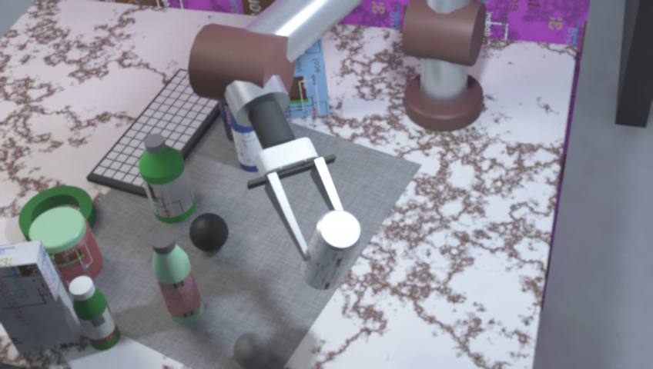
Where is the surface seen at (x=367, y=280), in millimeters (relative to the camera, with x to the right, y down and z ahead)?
(59, 137, 1237)

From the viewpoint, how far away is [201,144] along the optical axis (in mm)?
1469

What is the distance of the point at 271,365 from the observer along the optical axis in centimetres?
114.9

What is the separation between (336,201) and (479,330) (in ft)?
0.898

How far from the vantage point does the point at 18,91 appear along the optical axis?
162.1cm

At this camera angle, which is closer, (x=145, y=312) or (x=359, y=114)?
(x=145, y=312)

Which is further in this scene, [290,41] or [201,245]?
[201,245]

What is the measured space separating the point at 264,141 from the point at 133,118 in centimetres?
51.5

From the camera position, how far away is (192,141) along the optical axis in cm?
145.6

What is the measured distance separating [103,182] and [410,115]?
1.701 feet

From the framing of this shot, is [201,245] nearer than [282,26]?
No

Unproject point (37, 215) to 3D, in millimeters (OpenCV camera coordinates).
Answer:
(-458, 49, 1373)

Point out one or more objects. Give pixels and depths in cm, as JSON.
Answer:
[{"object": "bottle", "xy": [175, 279], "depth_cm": 113.9}, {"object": "keyboard", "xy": [162, 118], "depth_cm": 150.1}]

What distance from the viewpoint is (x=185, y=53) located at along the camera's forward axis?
1659 mm

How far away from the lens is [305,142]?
1097 millimetres

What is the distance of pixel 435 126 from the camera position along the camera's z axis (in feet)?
4.699

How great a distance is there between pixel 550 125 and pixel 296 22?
0.513 meters

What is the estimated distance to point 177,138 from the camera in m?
1.459
